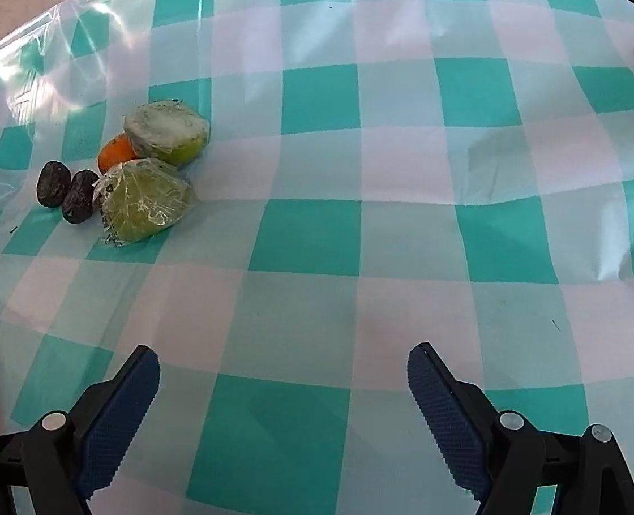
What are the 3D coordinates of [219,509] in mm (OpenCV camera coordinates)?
(-34, 95, 102)

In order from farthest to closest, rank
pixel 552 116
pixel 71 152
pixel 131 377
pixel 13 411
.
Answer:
1. pixel 71 152
2. pixel 552 116
3. pixel 13 411
4. pixel 131 377

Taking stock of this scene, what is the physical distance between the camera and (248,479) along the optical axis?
111 millimetres

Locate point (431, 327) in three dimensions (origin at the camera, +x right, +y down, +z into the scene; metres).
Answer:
(0.052, 0.032, 0.150)

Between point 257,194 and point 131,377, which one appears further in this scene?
point 257,194

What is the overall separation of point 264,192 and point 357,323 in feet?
0.354

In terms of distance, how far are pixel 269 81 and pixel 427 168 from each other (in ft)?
0.438

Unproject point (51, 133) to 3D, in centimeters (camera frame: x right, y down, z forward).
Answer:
(-27.3, -13.2, 26.8)

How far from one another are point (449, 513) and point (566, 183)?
18.1 centimetres

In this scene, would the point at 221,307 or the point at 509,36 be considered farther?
the point at 509,36

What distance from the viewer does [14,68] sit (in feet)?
0.859

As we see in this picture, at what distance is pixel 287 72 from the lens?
23.6cm

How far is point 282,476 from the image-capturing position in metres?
0.112

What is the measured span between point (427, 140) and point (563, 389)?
169mm

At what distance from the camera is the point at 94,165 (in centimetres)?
25.7

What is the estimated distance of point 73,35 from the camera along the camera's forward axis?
24.4 cm

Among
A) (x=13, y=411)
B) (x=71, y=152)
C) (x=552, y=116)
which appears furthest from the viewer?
(x=71, y=152)

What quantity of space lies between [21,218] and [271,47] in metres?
0.265

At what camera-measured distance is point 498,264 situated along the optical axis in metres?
0.170

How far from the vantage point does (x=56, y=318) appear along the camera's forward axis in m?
0.161

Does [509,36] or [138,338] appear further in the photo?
[509,36]

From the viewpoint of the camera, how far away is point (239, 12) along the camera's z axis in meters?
0.226

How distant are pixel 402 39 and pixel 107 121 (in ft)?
0.855
